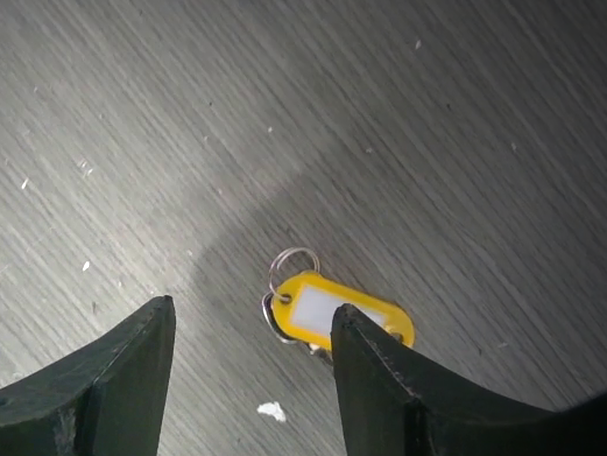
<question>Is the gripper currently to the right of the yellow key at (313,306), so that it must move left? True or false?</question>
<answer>False</answer>
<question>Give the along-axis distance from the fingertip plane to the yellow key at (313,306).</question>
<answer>Approximately 1.2 cm</answer>
